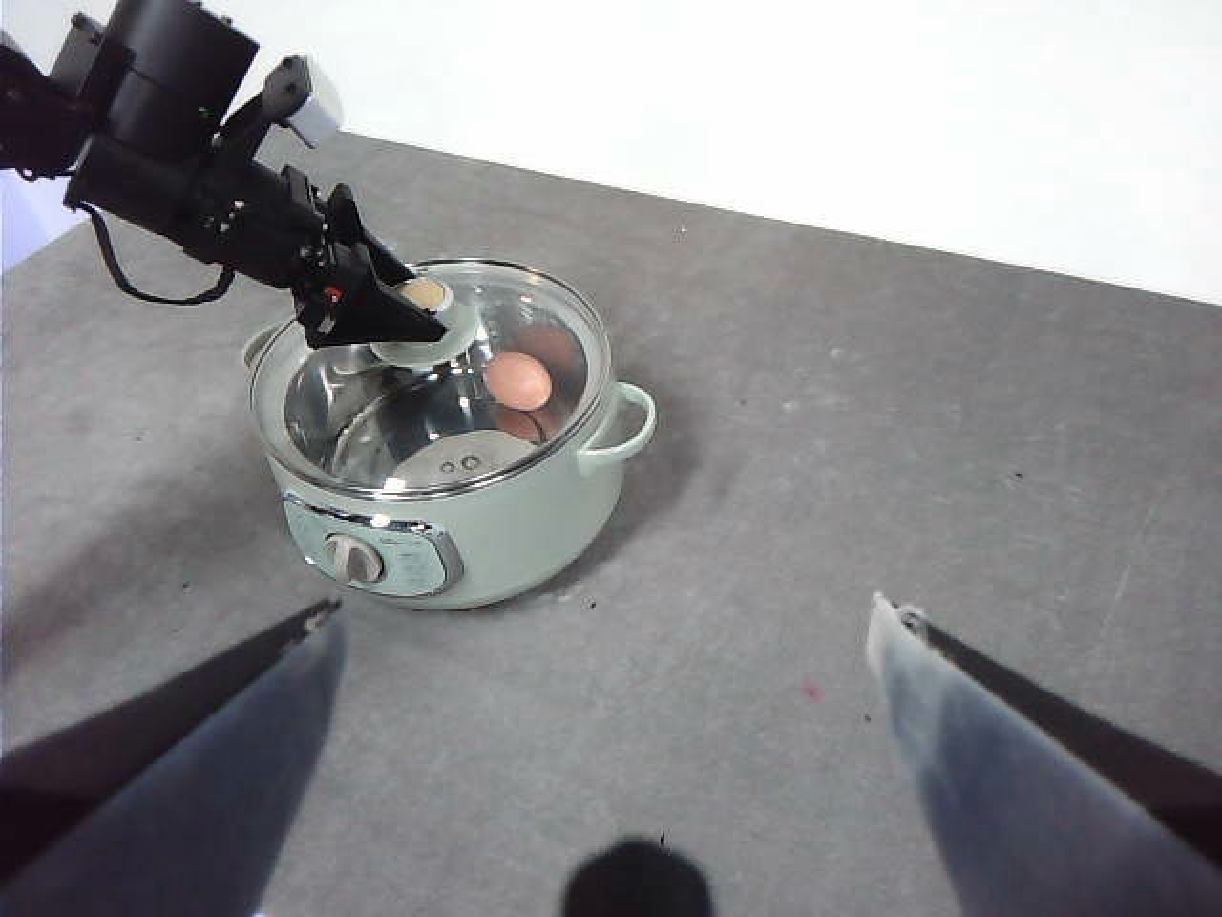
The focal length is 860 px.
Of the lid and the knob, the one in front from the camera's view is the knob.
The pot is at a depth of 50.3 centimeters.
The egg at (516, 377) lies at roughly 65.7 centimeters from the camera.
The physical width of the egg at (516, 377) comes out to 5.2 centimeters.
